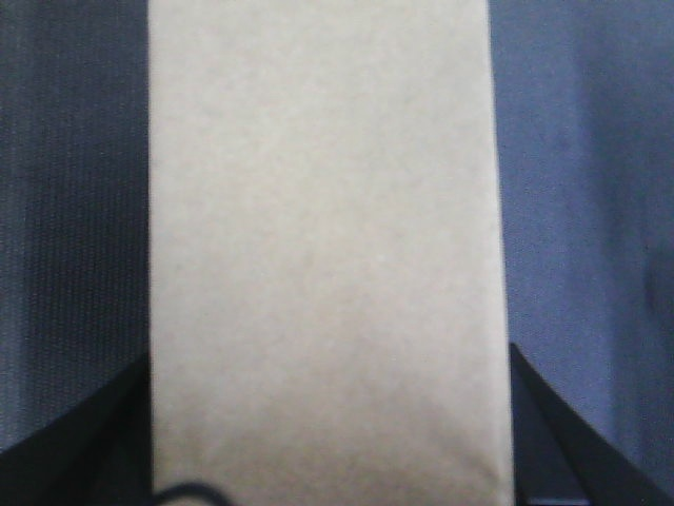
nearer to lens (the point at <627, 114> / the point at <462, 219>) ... the point at <462, 219>
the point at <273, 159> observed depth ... 3.2 inches
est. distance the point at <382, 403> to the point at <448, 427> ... 0.4 inches
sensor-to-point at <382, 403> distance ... 3.0 inches
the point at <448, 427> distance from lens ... 3.0 inches
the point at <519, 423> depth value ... 3.3 inches
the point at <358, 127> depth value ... 3.2 inches
